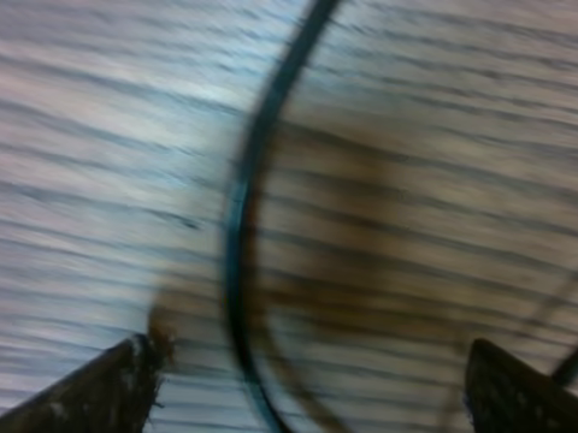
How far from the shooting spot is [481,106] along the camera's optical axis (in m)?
0.092

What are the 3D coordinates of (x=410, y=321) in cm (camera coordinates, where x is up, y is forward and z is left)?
(-2.8, 10.3, -3.3)

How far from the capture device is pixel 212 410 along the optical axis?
4.29 inches

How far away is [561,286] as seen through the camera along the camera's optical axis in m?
0.101

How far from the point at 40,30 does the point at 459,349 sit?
130 millimetres

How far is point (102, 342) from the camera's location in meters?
0.105

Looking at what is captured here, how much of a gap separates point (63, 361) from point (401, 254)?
0.305 ft

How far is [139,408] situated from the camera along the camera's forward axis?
0.283 feet

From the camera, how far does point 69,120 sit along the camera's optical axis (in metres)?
0.094

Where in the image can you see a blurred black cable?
[241, 229]

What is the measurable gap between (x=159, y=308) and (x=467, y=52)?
0.099m

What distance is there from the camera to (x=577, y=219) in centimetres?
9.8

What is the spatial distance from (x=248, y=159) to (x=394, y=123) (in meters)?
0.036

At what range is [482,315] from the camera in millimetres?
103

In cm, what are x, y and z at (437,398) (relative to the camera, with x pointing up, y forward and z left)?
(-5.2, 10.8, -4.2)
